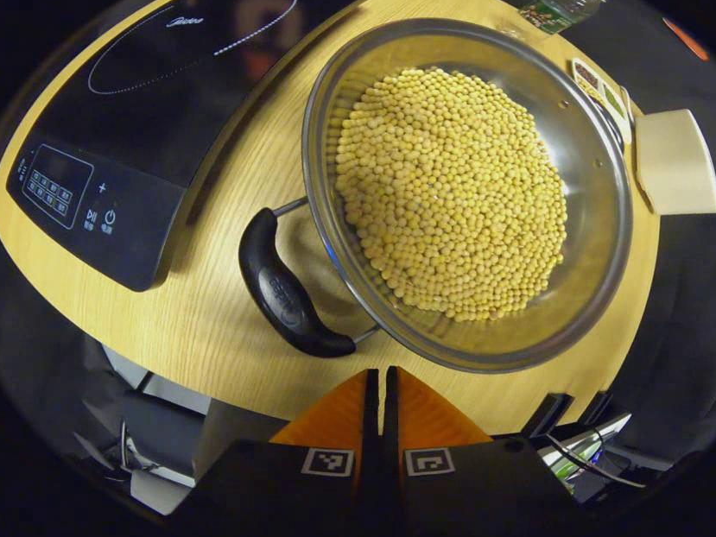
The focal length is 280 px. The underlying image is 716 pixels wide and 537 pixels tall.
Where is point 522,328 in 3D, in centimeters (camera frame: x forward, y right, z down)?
(16.1, 11.3, 4.9)

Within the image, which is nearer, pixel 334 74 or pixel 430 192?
pixel 334 74

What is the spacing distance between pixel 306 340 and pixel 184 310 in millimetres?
106

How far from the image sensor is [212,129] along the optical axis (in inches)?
4.36

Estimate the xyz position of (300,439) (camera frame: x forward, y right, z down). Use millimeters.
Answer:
(80, -22, 71)

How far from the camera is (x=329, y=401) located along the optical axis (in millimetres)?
109

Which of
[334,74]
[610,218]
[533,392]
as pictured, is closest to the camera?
[334,74]

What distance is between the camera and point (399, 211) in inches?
6.65

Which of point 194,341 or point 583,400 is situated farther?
point 583,400

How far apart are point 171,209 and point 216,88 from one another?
0.273 feet

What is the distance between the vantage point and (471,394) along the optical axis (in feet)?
0.685

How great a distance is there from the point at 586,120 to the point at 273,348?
12.89 inches

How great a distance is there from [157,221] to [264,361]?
122 millimetres

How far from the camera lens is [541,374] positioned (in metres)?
0.224

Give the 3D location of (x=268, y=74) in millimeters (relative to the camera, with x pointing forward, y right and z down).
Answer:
(116, -57, -128)

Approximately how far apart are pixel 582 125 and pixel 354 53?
0.203 m

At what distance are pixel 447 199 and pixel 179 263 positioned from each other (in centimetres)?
18.9

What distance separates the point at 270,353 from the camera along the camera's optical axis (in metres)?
0.172

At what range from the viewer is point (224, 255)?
0.159 meters

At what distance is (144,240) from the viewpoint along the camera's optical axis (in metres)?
0.109

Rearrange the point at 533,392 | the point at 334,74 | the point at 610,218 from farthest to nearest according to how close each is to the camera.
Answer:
1. the point at 533,392
2. the point at 610,218
3. the point at 334,74

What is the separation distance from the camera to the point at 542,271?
0.622 feet
